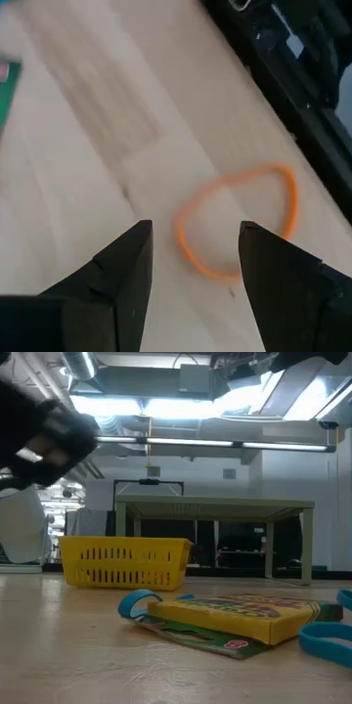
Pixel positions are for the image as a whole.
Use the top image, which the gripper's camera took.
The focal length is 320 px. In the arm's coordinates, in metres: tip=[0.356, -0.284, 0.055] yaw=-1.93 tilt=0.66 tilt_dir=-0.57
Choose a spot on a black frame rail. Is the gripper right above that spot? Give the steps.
Black frame rail: pixel (339, 147)
Where the gripper would land: (171, 245)
Gap right in the image ~ 0.093 m
Gap up in the image ~ 0.053 m
Image right, in the arm's axes = (cos(yaw), sin(yaw)) = (cos(-1.93), sin(-1.93)) = (-0.352, -0.936)
Image up, in the arm's axes = (-sin(yaw), cos(yaw)) = (0.936, -0.352)
Move = gap right * image right + gap up * image up = 0.093 * (-0.352, -0.936) + 0.053 * (0.936, -0.352) = (0.017, -0.106) m
New position = tip + move = (0.356, -0.284) + (0.017, -0.106) = (0.373, -0.390) m
Length of the move = sqrt(0.017**2 + (-0.106)**2) = 0.107 m
Lined up (within 0.02 m)? 0.107 >= 0.02, so no
